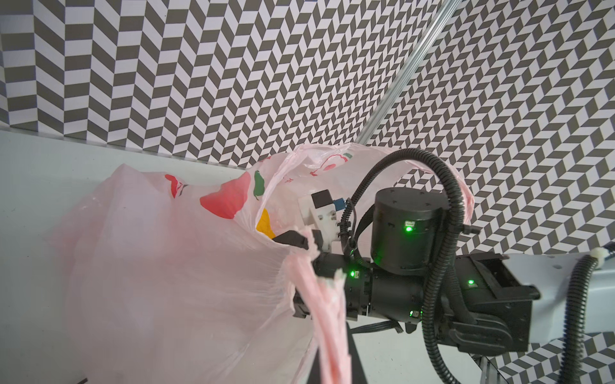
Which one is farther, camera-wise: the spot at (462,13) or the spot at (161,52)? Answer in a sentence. The spot at (462,13) is further.
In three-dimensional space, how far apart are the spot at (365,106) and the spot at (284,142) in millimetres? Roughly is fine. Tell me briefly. About 310 mm apart.
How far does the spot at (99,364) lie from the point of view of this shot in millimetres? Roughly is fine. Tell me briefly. About 201 mm.
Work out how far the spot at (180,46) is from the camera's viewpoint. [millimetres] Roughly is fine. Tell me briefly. Approximately 366 mm.
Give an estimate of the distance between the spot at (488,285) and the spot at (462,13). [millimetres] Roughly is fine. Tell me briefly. About 767 mm.
